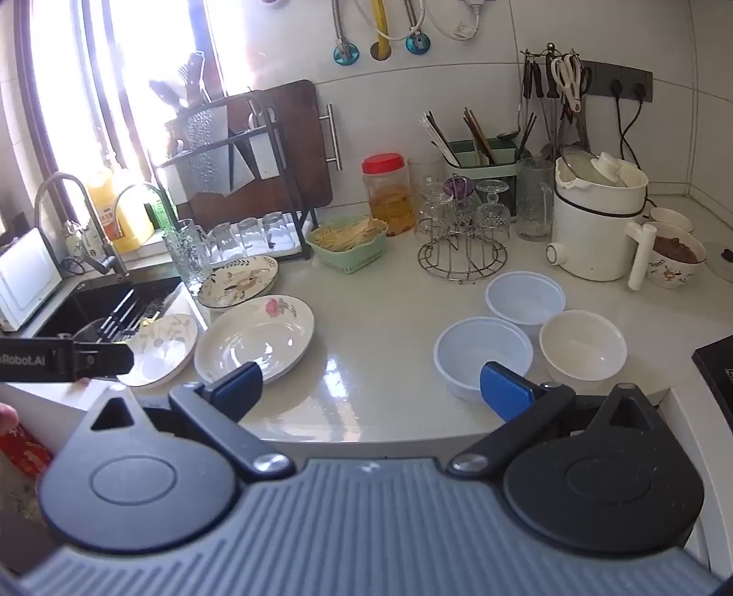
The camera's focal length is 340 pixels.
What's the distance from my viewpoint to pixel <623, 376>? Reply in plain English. Estimated at 340 mm.
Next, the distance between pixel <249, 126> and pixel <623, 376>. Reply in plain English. About 750 mm, straight-line.
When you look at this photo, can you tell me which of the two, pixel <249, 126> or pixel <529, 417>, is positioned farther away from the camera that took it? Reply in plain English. Farther: pixel <249, 126>
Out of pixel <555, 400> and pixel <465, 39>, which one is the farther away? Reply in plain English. That would be pixel <465, 39>.
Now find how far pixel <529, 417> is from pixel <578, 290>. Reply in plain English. They're about 522 mm apart.
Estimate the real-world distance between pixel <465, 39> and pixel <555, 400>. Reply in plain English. roughly 738 mm
